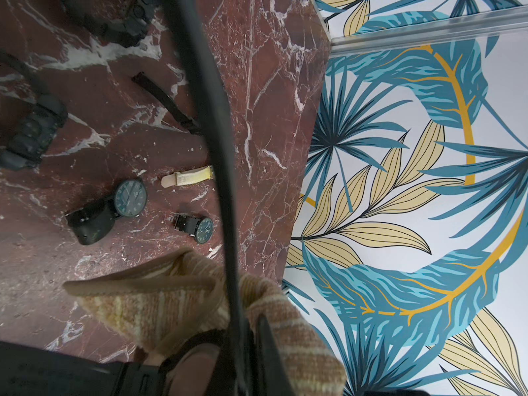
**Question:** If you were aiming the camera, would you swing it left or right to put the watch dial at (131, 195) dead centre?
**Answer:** left

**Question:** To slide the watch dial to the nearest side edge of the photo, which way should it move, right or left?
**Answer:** left

